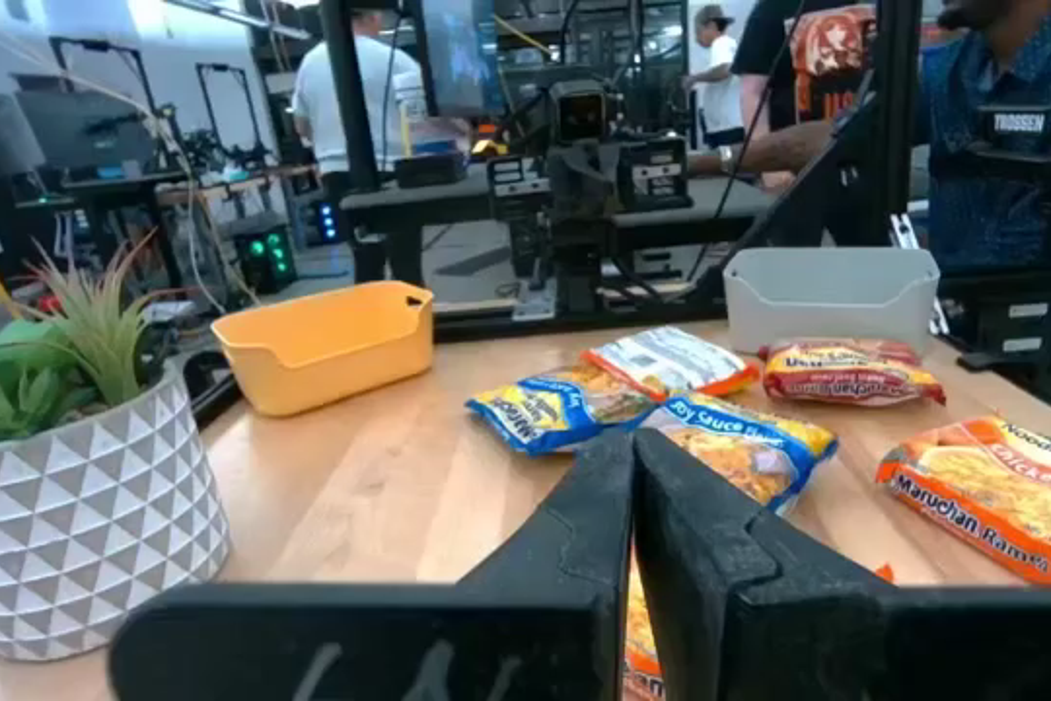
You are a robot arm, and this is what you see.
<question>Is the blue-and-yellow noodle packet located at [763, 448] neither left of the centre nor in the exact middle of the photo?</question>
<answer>yes</answer>
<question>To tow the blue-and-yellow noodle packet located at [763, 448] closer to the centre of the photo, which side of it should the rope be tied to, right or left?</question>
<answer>left</answer>
